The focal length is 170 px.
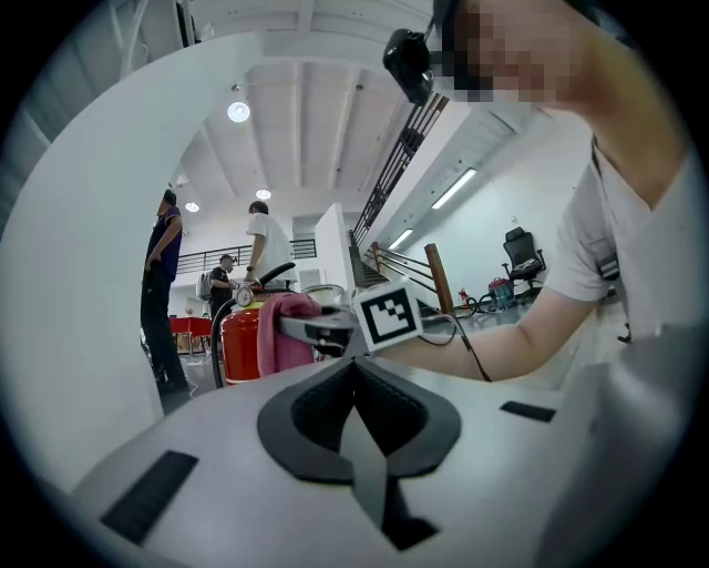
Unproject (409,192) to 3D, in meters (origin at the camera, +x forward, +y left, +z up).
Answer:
(2.813, -1.058, 1.649)

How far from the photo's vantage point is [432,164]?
84.37 inches

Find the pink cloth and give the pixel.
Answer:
(290,353)

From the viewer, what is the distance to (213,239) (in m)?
5.511

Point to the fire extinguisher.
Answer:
(242, 344)

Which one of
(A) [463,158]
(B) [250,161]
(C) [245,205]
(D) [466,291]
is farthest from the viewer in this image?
(C) [245,205]

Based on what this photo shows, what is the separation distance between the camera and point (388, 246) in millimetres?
5398

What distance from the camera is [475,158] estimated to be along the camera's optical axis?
2213 millimetres

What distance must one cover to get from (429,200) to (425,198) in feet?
0.622

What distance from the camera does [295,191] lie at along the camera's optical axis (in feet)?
22.185

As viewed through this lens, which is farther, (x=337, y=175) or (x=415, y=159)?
(x=337, y=175)

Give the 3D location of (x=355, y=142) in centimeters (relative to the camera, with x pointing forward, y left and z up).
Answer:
(499.1, -9.2, 497.1)

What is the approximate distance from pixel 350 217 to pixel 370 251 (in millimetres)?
3128

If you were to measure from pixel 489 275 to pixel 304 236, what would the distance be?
23.415 ft

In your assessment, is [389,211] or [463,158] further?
[389,211]

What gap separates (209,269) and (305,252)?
3.834 meters

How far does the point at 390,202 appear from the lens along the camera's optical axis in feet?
11.449

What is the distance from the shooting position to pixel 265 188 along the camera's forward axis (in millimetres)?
6031

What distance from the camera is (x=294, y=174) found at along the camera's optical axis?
19.573 feet
